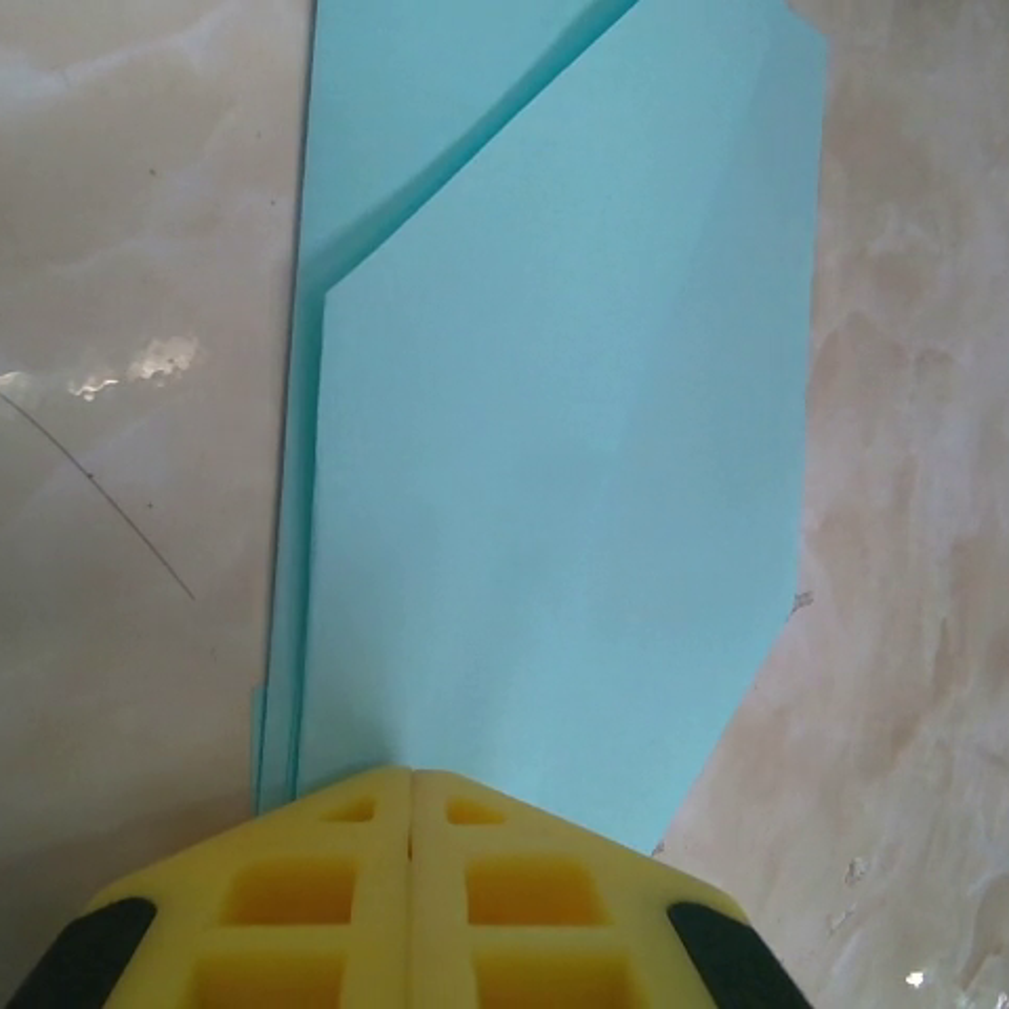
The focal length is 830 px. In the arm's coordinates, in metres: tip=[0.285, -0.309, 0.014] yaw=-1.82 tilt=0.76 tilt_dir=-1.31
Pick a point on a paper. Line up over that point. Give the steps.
Paper: pixel (566, 421)
Where the gripper would land: (396, 804)
Offset right in the picture ≈ 0.026 m
Offset up in the picture ≈ 0.044 m
Picture right, in the arm's axes = (cos(yaw), sin(yaw)) = (cos(-1.82), sin(-1.82)) = (-0.247, -0.969)
Picture up, in the arm's axes = (-sin(yaw), cos(yaw)) = (0.969, -0.247)
Move = offset right * picture right + offset up * picture up = 0.026 * (-0.247, -0.969) + 0.044 * (0.969, -0.247) = (0.036, -0.036) m
Target = tip + move = (0.285, -0.309) + (0.036, -0.036) = (0.321, -0.345) m
Distance to move = sqrt(0.036^2 + (-0.036)^2) = 0.051 m
Already lined up (within 0.02 m)? 0.051 >= 0.02, so no
